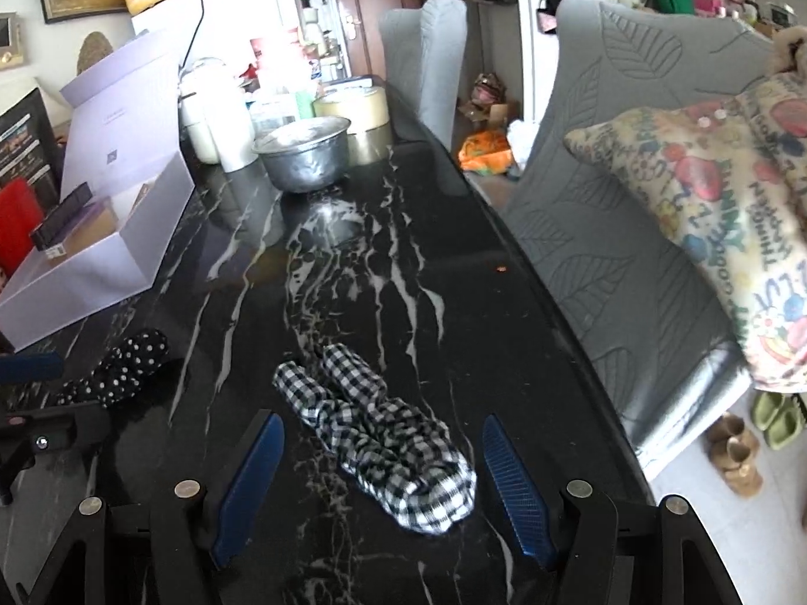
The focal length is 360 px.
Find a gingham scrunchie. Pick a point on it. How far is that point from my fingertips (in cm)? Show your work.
Where the fingertips would meet: pixel (386, 418), depth ≈ 12.9 cm
Gingham scrunchie: pixel (386, 435), depth ≈ 12.3 cm
Forward = object depth − fingertip depth = 12.3 − 12.9 = -0.6 cm
Right of the fingertips ≈ 0.0 cm
Down from the fingertips ≈ 0.5 cm
Straight-line distance = √(forward² + right² + down²) = √((-0.6)² + 0.0² + 0.5²) = 0.8 cm
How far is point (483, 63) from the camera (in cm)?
222.8
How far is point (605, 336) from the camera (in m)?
0.291
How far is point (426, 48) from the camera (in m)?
0.449
